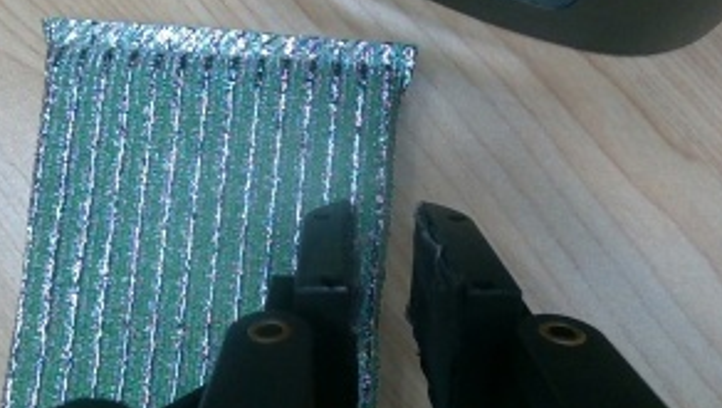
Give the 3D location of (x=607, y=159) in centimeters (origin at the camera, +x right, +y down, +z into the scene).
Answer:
(6.5, -1.2, 14.7)

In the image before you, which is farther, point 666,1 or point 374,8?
point 374,8

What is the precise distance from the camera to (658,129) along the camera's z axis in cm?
14.9

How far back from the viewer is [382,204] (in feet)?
0.399

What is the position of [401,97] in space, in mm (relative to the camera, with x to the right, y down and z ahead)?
(10, -27, 137)

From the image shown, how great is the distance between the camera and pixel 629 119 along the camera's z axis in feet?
0.490

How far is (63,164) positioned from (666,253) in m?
0.156

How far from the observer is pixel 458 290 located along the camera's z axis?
0.077 metres

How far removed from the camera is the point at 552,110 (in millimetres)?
148

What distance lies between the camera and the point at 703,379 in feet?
0.459

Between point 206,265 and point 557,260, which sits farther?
point 557,260

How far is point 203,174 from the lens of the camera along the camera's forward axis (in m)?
0.119

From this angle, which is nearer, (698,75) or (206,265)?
(206,265)

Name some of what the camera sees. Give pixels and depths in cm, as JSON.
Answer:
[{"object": "pouch", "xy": [203, 226], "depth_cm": 11.5}]

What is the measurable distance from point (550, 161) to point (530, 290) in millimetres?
35

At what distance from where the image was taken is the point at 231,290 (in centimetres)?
11.4

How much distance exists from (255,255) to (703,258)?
0.116m

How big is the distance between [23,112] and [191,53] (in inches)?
2.17
